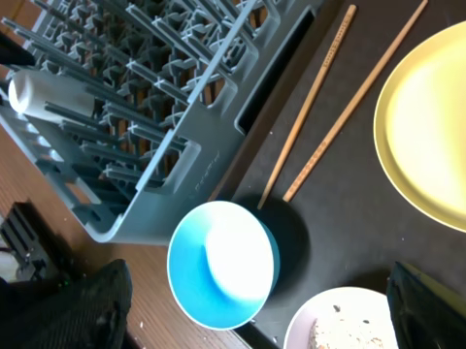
What's the along-axis gap between the gripper tips and the black tray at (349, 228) (inches)? Answer: 7.1in.
Would you need to slide right to line up with the black tray? Answer yes or no. Answer: Yes.
